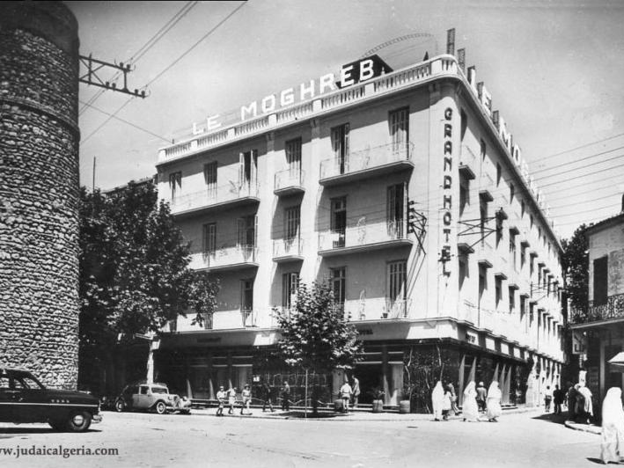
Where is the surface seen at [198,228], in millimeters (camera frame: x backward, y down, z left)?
(-27961, -240, 4754)

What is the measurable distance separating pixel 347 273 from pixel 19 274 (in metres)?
21.1

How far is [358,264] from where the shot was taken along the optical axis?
2866 cm

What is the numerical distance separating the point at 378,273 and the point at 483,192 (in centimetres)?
598

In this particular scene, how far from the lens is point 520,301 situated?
3736 cm

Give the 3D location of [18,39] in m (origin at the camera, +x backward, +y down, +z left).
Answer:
(-8.27, -2.44, 3.67)

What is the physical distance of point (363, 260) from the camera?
28.5 metres

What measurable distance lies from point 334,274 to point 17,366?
21.3m

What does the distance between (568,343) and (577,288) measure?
29.6 ft

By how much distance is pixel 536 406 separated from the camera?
38.2 m

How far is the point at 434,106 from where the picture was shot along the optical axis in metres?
26.8

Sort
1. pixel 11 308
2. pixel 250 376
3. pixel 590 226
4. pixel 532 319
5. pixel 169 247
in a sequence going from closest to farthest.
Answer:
pixel 11 308
pixel 169 247
pixel 590 226
pixel 250 376
pixel 532 319

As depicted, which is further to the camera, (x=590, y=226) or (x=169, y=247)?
(x=590, y=226)

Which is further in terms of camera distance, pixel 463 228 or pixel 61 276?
pixel 463 228

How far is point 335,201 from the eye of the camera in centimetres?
2951

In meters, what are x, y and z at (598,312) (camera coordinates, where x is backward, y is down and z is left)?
(-23.67, 2.73, -9.95)

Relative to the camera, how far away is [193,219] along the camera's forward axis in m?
26.6

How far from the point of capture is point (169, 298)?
66.6 feet

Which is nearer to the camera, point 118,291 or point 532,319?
point 118,291

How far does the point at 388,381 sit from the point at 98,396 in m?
17.5

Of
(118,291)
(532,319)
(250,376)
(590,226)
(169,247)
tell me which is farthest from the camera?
(532,319)

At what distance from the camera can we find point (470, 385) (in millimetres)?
23377

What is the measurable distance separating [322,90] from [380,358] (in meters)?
11.6
